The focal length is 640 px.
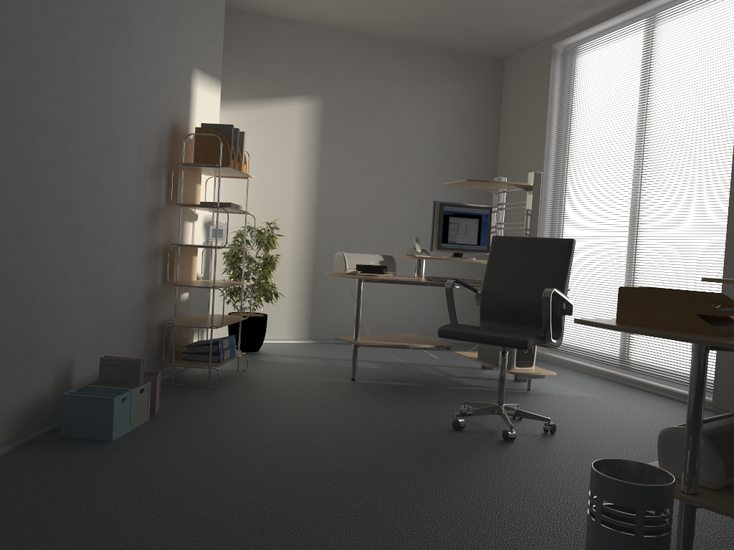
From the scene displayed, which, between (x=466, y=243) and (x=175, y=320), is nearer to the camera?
(x=175, y=320)

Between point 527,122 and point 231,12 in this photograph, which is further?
point 527,122

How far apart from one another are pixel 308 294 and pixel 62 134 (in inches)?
133

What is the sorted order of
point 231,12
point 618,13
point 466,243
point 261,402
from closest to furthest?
point 261,402
point 466,243
point 618,13
point 231,12

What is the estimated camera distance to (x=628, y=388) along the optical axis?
15.6ft

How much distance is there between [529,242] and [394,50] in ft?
11.0

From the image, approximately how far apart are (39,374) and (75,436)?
32cm

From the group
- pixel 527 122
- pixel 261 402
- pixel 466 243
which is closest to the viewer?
pixel 261 402

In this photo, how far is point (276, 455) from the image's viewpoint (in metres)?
2.76

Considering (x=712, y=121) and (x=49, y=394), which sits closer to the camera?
(x=49, y=394)

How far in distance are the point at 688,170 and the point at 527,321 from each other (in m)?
2.09

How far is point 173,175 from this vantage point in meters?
4.12

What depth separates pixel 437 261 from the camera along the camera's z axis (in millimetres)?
6524

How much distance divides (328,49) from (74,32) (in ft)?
11.1

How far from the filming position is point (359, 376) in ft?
15.1

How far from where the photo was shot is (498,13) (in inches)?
213

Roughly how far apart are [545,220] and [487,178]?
930 millimetres

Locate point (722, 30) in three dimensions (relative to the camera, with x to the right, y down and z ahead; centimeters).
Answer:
(241, -166, 431)

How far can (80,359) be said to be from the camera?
3152 millimetres

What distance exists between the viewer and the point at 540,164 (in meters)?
6.01

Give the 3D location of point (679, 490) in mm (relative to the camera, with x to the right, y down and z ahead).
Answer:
(893, 618, 1819)

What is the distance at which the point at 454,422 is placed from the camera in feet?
10.9

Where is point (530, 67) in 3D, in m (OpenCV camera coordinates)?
(1.60, -2.04, 6.24)
